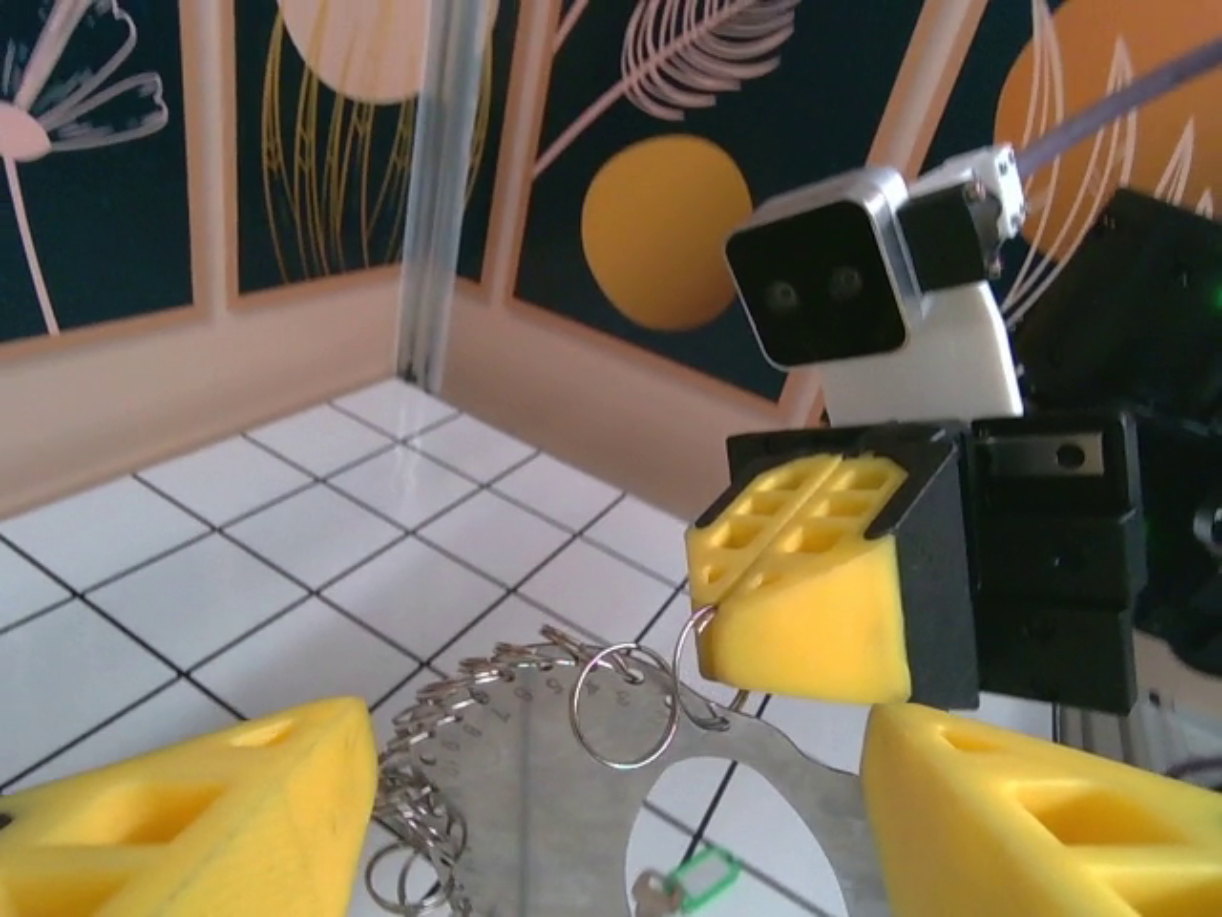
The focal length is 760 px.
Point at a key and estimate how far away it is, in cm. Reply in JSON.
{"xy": [652, 879], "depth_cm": 40.1}
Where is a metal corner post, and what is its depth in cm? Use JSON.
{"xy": [447, 104], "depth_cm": 74.9}
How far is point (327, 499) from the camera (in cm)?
62.2
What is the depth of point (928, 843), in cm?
7.7
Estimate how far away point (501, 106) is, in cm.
74.9
